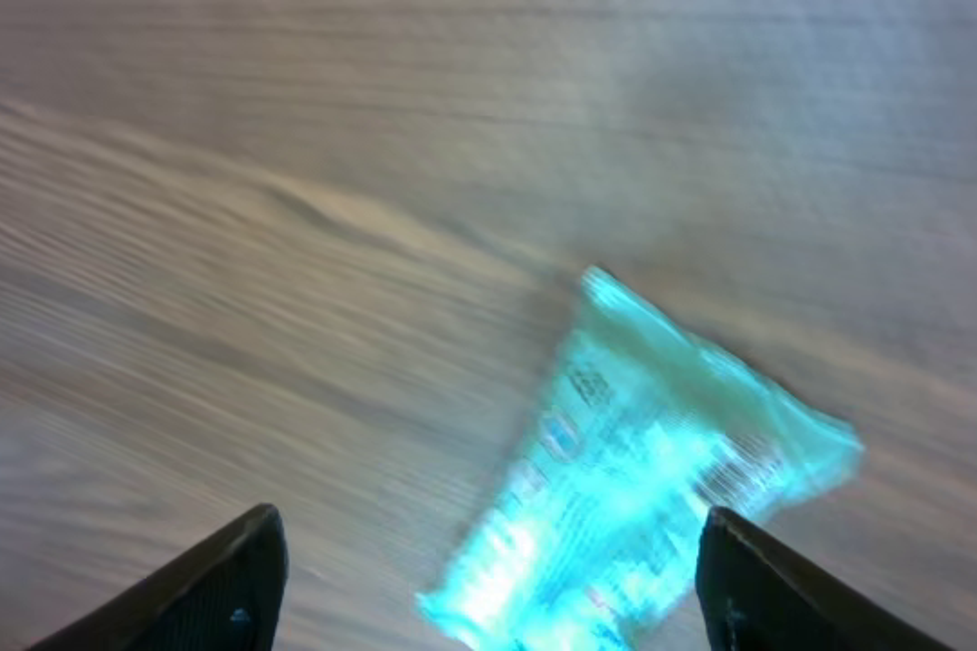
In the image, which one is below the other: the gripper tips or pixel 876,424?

The gripper tips appear below pixel 876,424 in the image.

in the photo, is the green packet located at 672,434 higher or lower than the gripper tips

In the photo, the green packet located at 672,434 appears higher than the gripper tips.

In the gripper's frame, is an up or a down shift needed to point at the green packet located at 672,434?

Shift down.

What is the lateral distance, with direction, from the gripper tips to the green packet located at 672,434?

That's 57 millimetres right.

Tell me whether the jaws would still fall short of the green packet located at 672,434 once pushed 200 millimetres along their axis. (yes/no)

No

